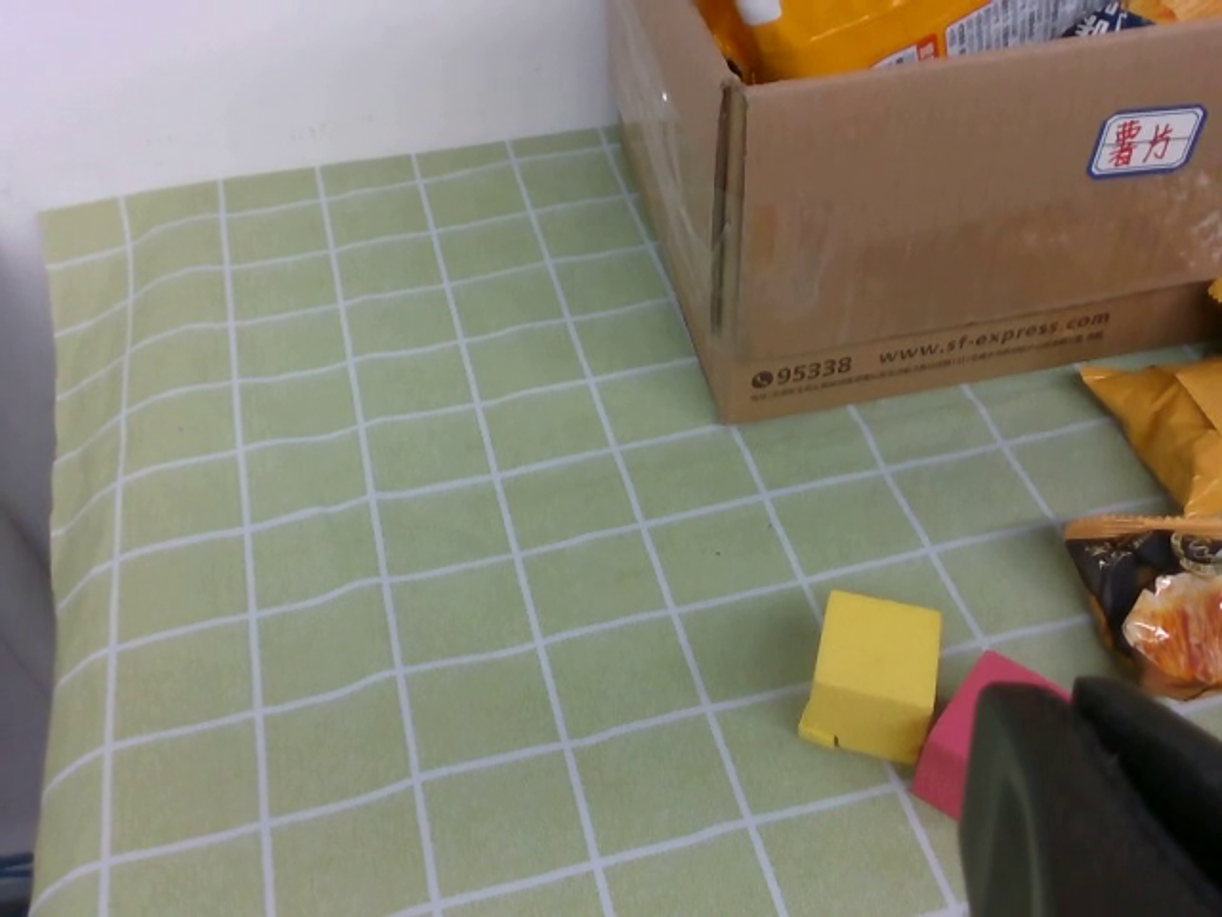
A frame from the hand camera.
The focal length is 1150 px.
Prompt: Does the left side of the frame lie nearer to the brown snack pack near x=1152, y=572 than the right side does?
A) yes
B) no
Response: B

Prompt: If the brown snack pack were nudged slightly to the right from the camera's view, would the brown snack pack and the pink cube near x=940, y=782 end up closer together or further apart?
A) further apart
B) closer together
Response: A

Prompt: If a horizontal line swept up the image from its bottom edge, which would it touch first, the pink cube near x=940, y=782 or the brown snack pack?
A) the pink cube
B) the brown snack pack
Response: A

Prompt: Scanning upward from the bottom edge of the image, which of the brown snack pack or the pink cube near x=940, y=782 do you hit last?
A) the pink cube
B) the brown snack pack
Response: B

